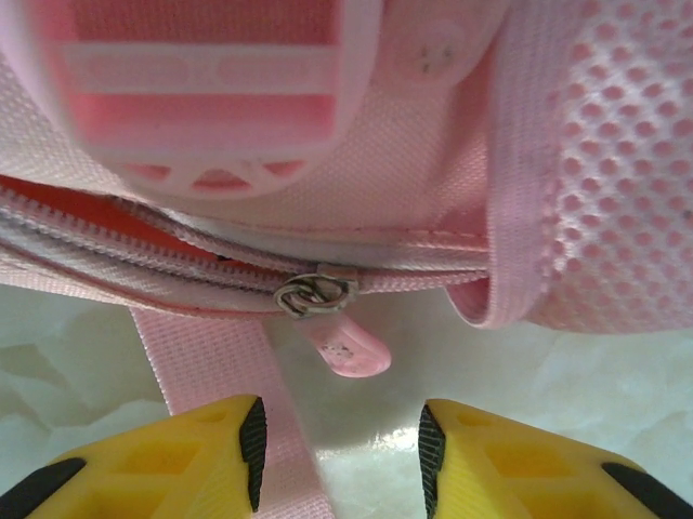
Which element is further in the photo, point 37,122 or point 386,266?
point 386,266

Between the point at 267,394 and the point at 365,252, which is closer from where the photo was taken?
the point at 365,252

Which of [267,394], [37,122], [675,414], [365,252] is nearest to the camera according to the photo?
[37,122]

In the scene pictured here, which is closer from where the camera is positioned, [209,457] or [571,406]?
[209,457]

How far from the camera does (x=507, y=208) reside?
0.222 ft

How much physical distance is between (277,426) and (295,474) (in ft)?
0.043

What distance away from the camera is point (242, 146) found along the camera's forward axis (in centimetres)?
5.3

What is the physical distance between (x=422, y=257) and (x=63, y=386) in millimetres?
83

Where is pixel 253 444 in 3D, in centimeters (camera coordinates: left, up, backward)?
(1.6, -3.4, -8.0)

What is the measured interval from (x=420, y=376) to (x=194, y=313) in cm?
5.8

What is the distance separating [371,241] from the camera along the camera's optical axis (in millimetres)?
76

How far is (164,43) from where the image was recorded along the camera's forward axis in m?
0.046

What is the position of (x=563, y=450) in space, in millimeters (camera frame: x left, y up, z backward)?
(-36, -30, -68)

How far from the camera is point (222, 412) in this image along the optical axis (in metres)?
0.077

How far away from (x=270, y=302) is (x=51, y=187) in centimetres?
3.9

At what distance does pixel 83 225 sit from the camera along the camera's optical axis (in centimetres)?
6.5

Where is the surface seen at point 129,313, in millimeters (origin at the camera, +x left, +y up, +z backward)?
(47, -11, -94)

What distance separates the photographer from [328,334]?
0.086m

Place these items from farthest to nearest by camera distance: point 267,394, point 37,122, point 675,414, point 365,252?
point 675,414 → point 267,394 → point 365,252 → point 37,122

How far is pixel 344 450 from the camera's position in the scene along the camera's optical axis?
0.349 feet

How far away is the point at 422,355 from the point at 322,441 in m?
0.033

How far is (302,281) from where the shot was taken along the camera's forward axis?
0.254 feet

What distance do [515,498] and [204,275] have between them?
0.059 m
